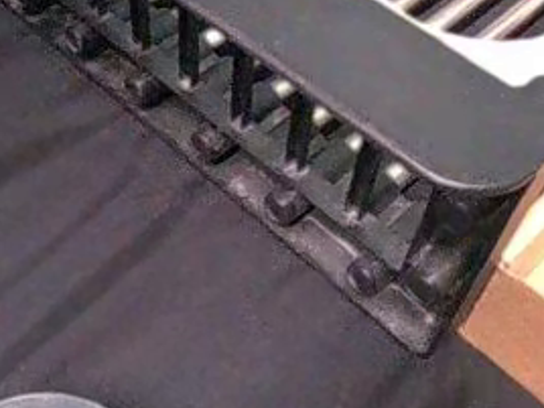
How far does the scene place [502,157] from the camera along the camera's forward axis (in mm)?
150

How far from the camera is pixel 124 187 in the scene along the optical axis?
0.820ft

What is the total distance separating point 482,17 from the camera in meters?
0.30

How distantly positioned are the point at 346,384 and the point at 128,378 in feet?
0.19

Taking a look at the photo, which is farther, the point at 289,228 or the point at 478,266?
the point at 289,228

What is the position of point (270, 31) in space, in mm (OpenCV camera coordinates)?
(0, -36, 168)

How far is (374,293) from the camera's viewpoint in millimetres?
225

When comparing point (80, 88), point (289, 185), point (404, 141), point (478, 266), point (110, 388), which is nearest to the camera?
point (404, 141)

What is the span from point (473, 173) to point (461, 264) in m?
0.05

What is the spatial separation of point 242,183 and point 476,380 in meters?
0.09

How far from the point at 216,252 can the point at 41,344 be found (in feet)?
0.19

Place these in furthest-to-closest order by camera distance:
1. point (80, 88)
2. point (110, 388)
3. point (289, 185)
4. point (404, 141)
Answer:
point (80, 88) > point (289, 185) > point (110, 388) > point (404, 141)

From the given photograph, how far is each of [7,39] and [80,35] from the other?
0.04 metres

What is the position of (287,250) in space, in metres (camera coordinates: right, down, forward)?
(0.004, 0.014, 0.239)

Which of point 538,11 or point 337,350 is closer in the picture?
point 337,350

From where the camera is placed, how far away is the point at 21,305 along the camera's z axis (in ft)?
0.73

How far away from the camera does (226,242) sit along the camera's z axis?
0.787 feet

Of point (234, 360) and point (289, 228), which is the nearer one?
point (234, 360)

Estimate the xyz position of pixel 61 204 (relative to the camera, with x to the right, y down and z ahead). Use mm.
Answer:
(-65, 0, 245)

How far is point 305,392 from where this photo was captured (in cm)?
21.3

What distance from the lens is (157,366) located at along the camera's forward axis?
0.21 m

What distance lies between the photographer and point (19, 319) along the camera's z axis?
0.722 ft

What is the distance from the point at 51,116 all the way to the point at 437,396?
15.2 cm
